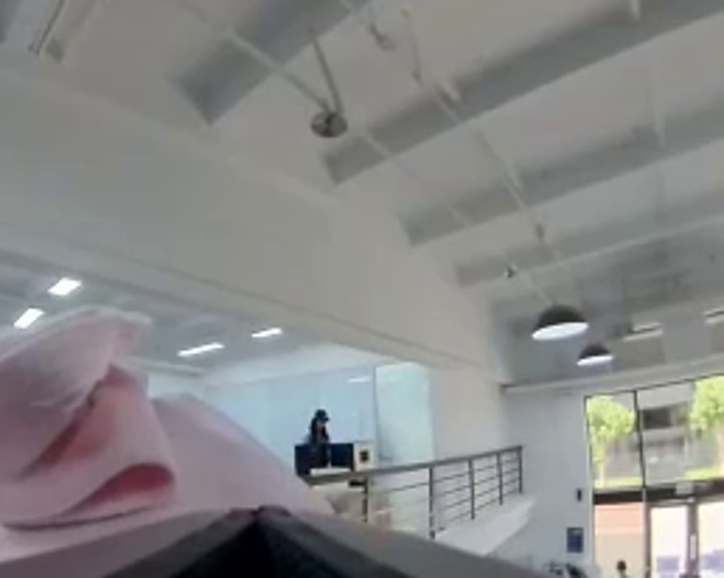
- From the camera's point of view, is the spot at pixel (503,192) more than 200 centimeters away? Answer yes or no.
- Yes
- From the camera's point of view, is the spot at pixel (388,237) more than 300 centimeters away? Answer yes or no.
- Yes
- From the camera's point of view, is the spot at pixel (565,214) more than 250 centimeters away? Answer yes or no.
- Yes
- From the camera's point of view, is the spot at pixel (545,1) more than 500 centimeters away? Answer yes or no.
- No
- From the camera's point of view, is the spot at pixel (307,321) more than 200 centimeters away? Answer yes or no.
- Yes
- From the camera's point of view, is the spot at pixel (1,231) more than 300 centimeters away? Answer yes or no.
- No
